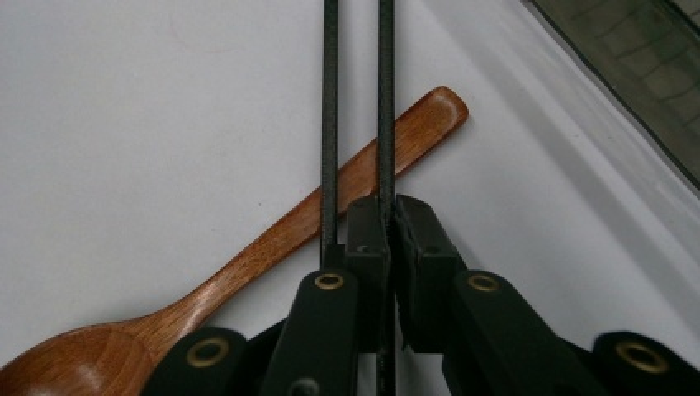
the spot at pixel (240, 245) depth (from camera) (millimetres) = 113
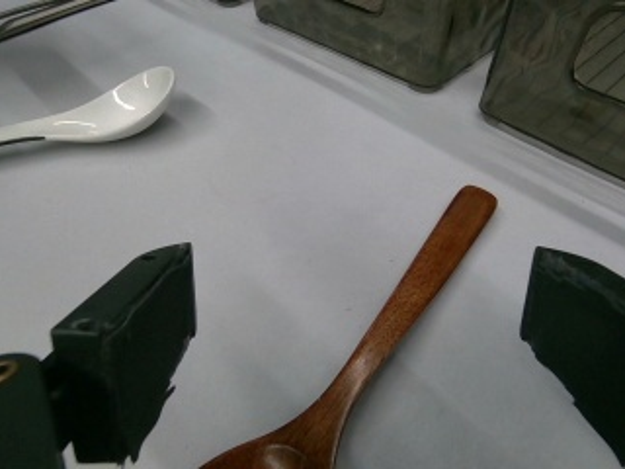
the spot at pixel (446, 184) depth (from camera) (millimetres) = 180
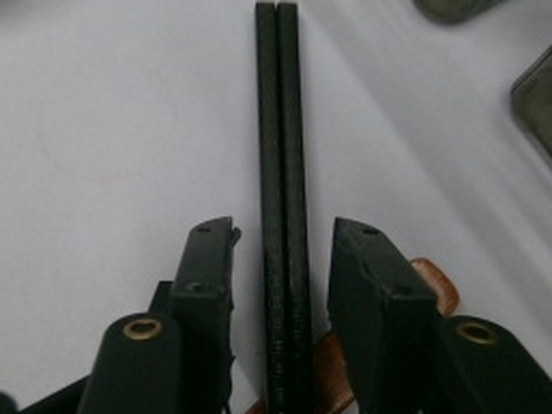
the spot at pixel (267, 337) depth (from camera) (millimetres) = 109
